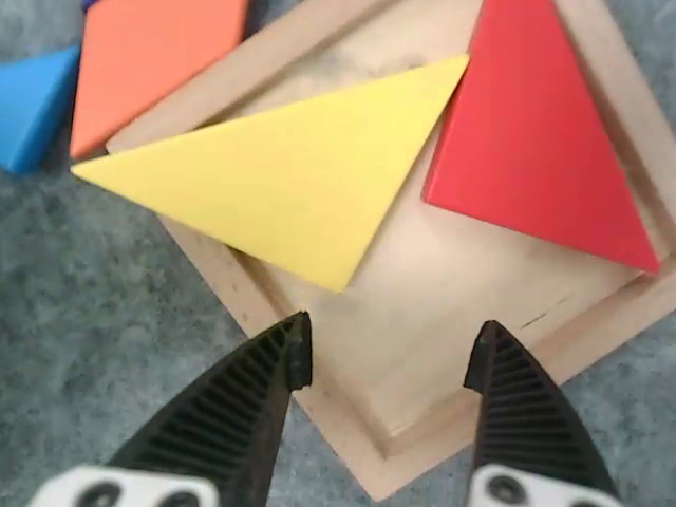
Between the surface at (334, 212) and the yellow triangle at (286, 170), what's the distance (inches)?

I'd say 0.7 inches.

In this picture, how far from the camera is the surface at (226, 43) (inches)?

About 4.9 inches from the camera.

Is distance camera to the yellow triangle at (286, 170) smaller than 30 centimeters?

Yes.

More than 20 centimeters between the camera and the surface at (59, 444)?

No.

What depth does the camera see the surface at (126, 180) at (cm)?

Approximately 10.6 centimeters.

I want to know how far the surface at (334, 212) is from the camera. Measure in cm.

Depth: 12.8 centimeters.

